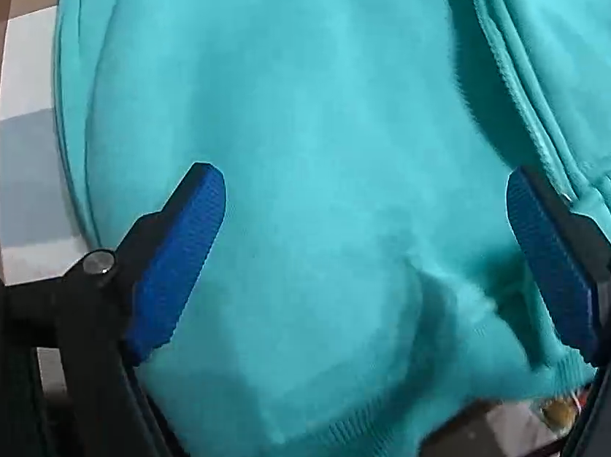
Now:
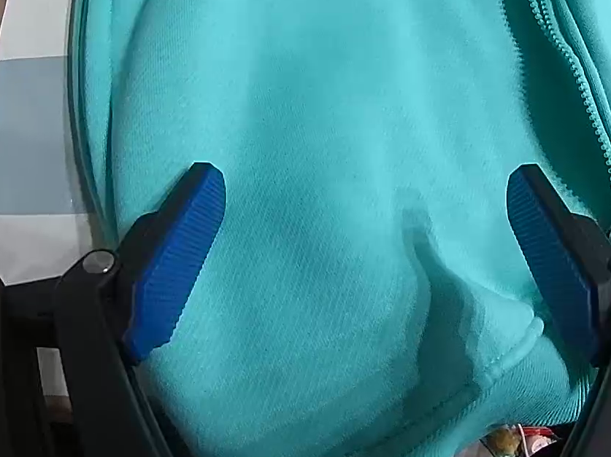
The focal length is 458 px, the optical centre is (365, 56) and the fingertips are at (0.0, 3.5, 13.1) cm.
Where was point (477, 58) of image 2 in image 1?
[418, 45]
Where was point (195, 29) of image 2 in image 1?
[145, 78]
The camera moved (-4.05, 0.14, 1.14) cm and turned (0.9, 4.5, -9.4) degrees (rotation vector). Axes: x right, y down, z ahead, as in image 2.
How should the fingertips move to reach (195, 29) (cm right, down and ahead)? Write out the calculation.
Match in image 1: (145, 78)
Lens distortion: too large to triangulate
Depth: about 14.5 cm
Right of the camera: about -5.7 cm
Down from the camera: about -0.9 cm
From the fingertips = (right, down, depth) - fingertips = (-5.7, -0.9, 14.5) - (0.0, 3.5, 13.1) = (-5.7, -4.4, 1.4) cm
Between the fingers? no
